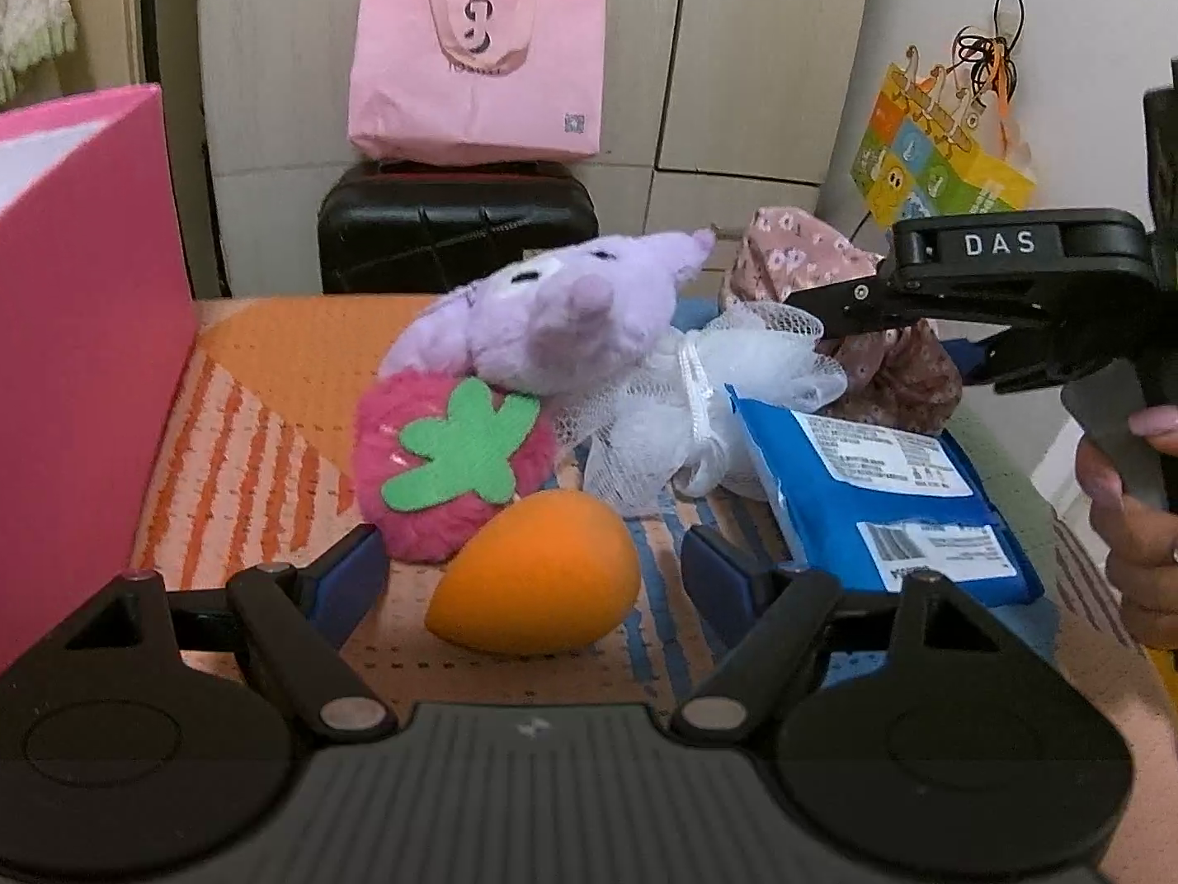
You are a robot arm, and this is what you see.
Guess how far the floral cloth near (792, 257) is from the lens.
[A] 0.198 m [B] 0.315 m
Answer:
A
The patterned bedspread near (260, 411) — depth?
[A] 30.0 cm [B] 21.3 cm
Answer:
B
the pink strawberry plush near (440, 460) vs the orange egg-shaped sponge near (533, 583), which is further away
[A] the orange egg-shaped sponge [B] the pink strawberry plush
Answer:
B
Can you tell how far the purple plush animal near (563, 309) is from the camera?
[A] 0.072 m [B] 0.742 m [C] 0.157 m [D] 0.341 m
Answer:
C
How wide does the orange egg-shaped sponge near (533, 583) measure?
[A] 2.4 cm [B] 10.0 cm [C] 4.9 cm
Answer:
C
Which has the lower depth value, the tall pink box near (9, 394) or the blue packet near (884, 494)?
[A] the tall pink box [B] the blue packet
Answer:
A
